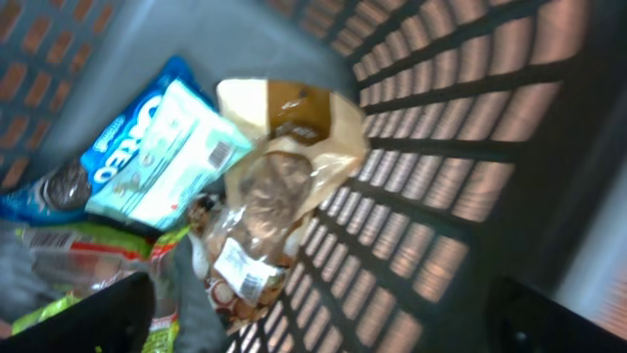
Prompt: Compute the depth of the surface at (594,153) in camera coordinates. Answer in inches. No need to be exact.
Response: 4

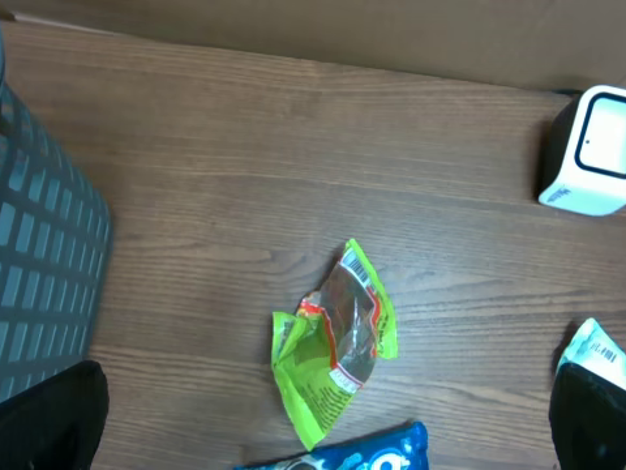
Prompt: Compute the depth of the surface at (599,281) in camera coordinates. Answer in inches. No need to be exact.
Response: 19

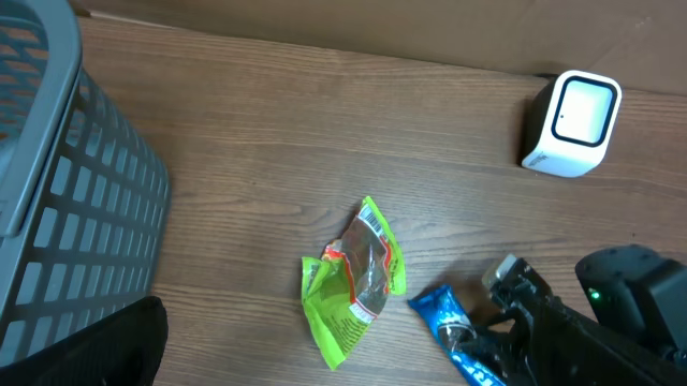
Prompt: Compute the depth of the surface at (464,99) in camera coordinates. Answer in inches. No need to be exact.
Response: 21

